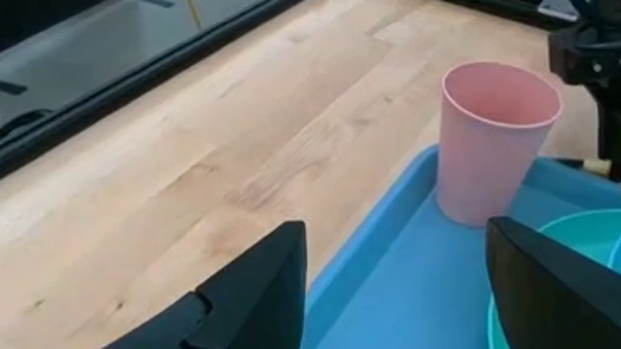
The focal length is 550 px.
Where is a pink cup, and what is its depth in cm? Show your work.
Position in the image: (497, 140)
Opposite edges: (440, 141), (541, 147)
Size in pixels = √((541 - 440)² + (147 - 141)²) = 101 px
Actual size ≈ 6.9 cm
Depth = focal length · actual size / size in pixels = 550 · 6.9 / 101 = 37.6 cm
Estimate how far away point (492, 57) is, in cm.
63.8
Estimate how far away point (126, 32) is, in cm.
243.8
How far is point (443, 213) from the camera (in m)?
0.430
